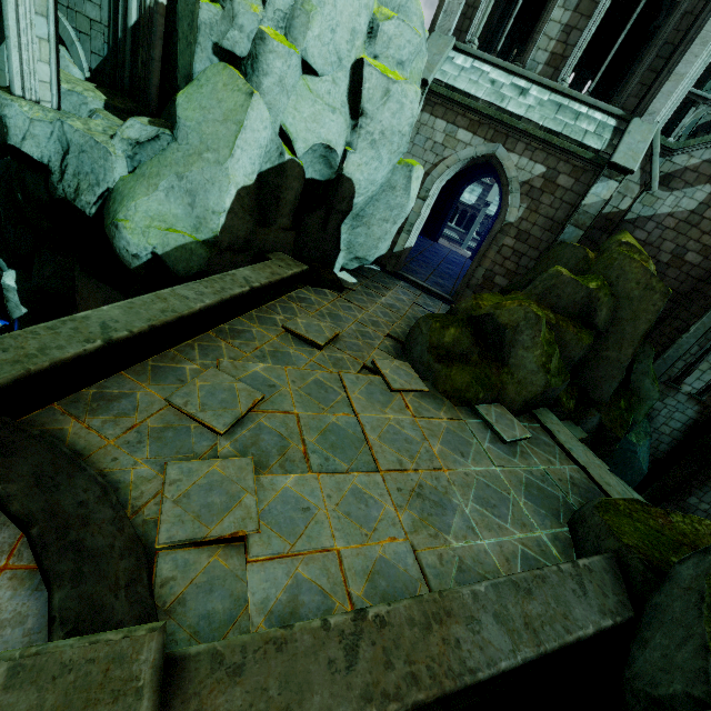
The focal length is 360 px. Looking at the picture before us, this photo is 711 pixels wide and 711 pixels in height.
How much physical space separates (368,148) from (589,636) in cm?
1055

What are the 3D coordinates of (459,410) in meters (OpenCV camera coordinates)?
(2.30, 1.22, 7.86)

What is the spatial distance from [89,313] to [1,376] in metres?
1.47

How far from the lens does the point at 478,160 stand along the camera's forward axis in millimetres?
12234

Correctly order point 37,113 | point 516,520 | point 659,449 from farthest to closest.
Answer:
point 659,449
point 37,113
point 516,520

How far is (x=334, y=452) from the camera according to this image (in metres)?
5.50

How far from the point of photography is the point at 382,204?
11.0 meters

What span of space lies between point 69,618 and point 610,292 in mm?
12294

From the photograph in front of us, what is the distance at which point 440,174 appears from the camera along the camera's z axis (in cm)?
1264

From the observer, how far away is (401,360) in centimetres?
891

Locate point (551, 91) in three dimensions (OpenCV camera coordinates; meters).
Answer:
(6.21, -8.36, 11.27)

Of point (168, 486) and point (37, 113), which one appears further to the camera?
point (37, 113)

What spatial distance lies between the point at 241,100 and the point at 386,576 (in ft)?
29.7

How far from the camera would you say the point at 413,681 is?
115 inches

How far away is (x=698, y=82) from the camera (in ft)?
40.7

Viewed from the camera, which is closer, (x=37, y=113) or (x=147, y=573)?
(x=147, y=573)

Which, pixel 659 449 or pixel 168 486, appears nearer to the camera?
pixel 168 486

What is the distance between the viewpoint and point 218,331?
696 cm

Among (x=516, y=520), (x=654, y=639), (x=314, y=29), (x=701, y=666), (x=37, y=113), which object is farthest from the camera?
(x=37, y=113)

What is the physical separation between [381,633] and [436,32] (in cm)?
1561

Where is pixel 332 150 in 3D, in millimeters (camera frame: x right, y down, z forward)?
(-596, -5360, 9297)

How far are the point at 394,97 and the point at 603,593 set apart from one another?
35.1 ft

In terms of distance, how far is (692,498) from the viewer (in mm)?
14117
